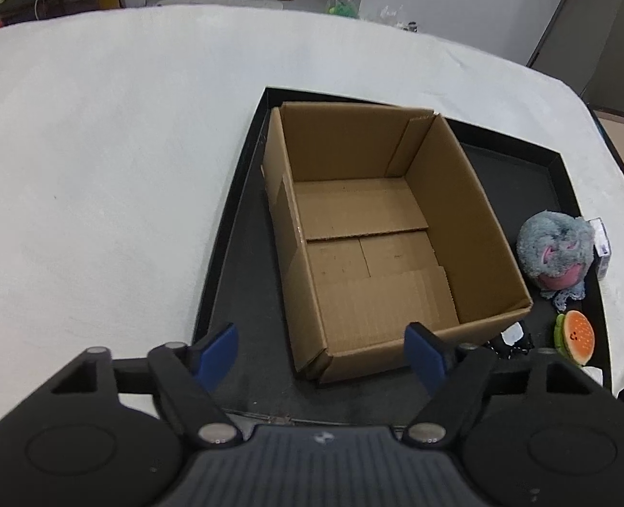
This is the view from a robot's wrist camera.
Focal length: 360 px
How far is the spot at x=354, y=219 from me, looking through this camera (centimeters)? Roughly is fine. Format: JSON
Answer: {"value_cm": 33}
Compute the depth difference, the spot at x=438, y=52 minus the spot at x=499, y=328. In centimeters, please. Roughly is fine. Format: JSON
Answer: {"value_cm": 34}
Could you check if the spot at x=581, y=122 is closer to the camera than 80 centimeters? Format: JSON
Answer: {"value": true}
Could you tell me how far apart the spot at x=324, y=269 and the spot at x=499, y=328 really are (centimeters)? Roughly is fine. Format: JSON
Answer: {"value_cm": 15}
What's the z-distance of the spot at x=539, y=155 from the camera (centimeters)? Roughly is fine. Format: JSON
Answer: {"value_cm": 41}
i need the depth for the spot at x=324, y=269
In centimeters, please. Roughly is fine. Format: JSON
Answer: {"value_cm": 30}
Camera-to-spot at x=392, y=391 range (centimeters)? Roughly is fine. Format: JSON
Answer: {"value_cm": 27}
Please compute the straight-line distance between the spot at x=539, y=155 and the spot at x=581, y=122. In centimeters, please. Roughly is fine. Format: JSON
Answer: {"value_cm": 27}
